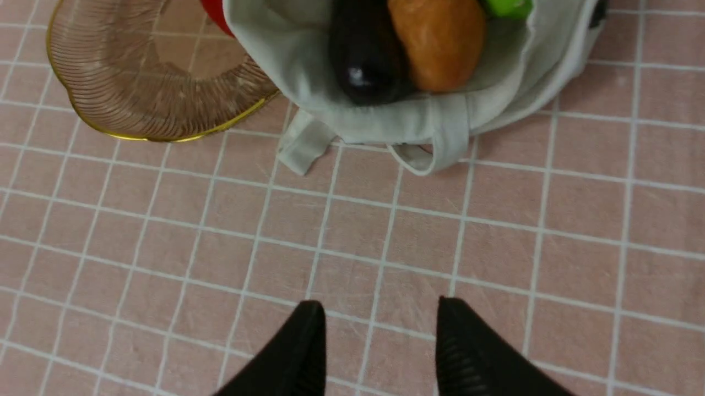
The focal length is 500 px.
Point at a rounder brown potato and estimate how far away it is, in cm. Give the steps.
Position in the image: (439, 25)
Edge pixels: (404, 46), (483, 46)
Apparent size = 483 - 404 = 79 px
True size: about 4.9 cm
Depth = focal length * true size / apparent size = 500 * 4.9 / 79 = 31.0 cm
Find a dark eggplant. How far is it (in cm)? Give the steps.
Position in the image: (365, 48)
Edge pixels: (330, 62), (398, 37)
Apparent size = sqrt((398 - 330)^2 + (62 - 37)^2) = 72 px
True size: about 4.3 cm
Depth = focal length * true size / apparent size = 500 * 4.3 / 72 = 29.9 cm
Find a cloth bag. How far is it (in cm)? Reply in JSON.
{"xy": [412, 120], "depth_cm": 31.9}
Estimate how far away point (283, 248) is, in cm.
35.9
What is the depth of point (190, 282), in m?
0.366
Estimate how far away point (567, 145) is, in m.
0.331
